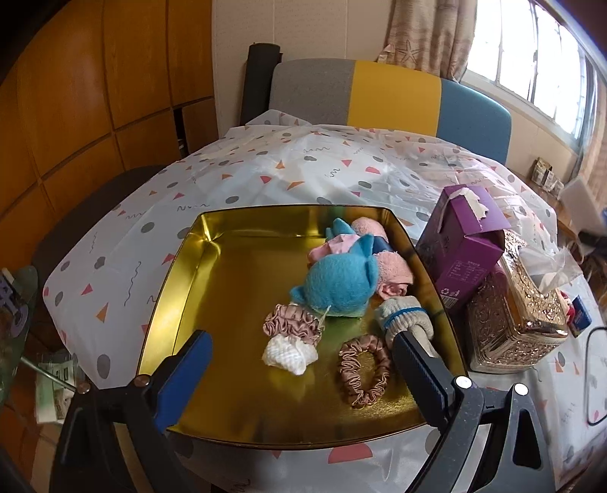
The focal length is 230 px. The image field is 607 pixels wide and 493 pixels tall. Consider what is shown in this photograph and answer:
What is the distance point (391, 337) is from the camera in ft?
0.652

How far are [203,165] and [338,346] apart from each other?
1.932 ft

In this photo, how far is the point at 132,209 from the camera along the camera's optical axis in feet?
1.432

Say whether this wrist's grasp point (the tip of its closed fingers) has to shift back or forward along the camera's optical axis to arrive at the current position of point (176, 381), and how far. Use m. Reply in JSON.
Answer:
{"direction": "back", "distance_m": 0.058}

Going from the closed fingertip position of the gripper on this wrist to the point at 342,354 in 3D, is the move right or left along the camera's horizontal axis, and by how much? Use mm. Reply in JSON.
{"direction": "right", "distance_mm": 39}

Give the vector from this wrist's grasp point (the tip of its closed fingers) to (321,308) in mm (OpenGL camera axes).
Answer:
(18, -5, -76)

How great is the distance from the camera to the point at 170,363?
0.076 meters

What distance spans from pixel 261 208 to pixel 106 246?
334 millimetres

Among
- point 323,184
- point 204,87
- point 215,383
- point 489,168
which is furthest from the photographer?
point 204,87

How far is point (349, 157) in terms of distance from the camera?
53.1 centimetres

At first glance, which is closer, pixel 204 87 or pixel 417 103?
pixel 417 103

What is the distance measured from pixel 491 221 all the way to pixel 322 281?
0.181 meters

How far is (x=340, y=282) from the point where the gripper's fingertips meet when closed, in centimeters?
7.6

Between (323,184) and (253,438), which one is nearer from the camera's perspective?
(253,438)

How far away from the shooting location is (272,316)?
211mm

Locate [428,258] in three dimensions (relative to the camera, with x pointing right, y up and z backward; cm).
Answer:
(15.7, 0.8, -25.8)

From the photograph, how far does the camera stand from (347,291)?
19.3cm

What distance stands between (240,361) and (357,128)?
92.2cm

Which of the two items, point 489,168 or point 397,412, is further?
point 489,168

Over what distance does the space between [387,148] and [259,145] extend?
1.508 ft

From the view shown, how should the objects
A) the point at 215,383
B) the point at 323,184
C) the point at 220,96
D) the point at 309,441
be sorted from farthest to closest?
the point at 220,96 → the point at 323,184 → the point at 215,383 → the point at 309,441

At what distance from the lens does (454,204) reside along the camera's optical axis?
0.209 m

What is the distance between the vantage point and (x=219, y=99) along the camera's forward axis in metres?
1.154

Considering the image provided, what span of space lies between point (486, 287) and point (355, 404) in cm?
18.8

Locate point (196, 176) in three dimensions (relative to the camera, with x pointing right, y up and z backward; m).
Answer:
(-0.257, 0.217, -0.504)

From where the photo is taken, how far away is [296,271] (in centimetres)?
29.6

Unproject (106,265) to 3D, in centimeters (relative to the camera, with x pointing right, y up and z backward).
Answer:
(-34.3, -0.1, -30.4)
